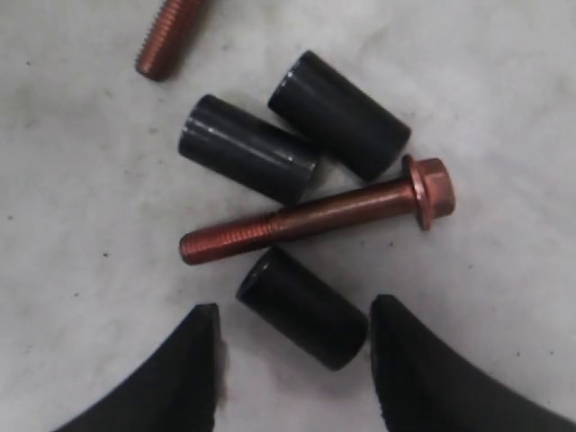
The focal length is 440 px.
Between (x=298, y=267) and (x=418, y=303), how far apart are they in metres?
0.039

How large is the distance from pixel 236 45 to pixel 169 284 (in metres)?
0.073

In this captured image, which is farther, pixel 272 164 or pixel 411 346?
pixel 272 164

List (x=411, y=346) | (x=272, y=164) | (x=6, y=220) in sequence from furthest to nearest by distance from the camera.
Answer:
(x=6, y=220)
(x=272, y=164)
(x=411, y=346)

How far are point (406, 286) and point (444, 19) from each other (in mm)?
75

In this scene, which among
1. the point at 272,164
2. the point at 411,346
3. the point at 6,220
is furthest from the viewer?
the point at 6,220

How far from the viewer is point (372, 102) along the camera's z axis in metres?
0.110

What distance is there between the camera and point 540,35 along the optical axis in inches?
4.60

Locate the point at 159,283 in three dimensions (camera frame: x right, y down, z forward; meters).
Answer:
(-0.040, 0.026, 0.134)

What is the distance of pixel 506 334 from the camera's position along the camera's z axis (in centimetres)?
12.9

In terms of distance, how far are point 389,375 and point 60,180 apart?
0.107 metres

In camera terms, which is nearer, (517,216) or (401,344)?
(401,344)

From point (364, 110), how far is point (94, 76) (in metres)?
0.078

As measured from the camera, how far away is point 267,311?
0.376 ft

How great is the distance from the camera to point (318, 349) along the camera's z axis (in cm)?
11.5

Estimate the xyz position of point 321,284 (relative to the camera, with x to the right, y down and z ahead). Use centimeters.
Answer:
(0.8, 2.4, 11.8)

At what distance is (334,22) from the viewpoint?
121 millimetres

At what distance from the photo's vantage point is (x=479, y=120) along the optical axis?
121mm

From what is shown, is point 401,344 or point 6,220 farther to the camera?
point 6,220

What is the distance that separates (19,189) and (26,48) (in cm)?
4.1

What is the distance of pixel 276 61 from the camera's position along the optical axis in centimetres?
12.3

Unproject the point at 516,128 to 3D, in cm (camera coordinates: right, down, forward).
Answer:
(6.1, -1.9, 12.0)

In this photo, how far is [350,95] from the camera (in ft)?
0.354
